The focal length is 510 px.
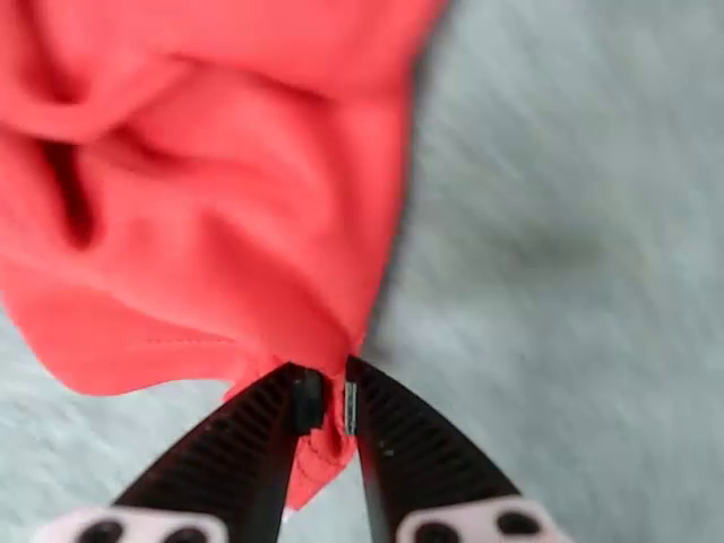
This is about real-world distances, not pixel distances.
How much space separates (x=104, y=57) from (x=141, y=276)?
0.153 feet

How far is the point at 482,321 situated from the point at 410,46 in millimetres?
72

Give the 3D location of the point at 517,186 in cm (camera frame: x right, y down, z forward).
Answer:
(3.8, -1.9, 11.8)

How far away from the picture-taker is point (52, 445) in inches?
6.33

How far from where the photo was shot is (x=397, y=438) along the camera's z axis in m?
0.095

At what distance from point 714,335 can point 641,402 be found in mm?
27

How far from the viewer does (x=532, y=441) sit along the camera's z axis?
158 mm

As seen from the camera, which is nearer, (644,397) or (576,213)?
(576,213)

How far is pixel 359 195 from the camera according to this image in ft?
0.362

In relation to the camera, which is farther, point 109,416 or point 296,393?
point 109,416

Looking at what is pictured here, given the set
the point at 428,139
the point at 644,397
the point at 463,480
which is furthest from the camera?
the point at 644,397

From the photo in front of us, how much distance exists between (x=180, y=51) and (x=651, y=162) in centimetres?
10.2

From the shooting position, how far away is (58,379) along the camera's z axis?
0.470ft

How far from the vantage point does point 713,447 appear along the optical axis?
0.159m

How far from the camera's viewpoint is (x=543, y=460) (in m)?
0.162

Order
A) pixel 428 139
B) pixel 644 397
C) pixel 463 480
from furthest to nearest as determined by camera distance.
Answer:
pixel 644 397 → pixel 428 139 → pixel 463 480

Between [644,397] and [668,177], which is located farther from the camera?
[644,397]

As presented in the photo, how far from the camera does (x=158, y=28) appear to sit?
0.315ft

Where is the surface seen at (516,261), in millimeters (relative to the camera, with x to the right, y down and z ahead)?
(41, -1, 127)

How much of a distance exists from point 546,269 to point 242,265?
74 millimetres

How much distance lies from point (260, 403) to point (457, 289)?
5.7 cm

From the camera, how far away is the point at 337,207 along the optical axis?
0.359 feet

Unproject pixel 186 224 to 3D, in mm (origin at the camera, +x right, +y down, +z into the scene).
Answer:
(-36, -9, 114)
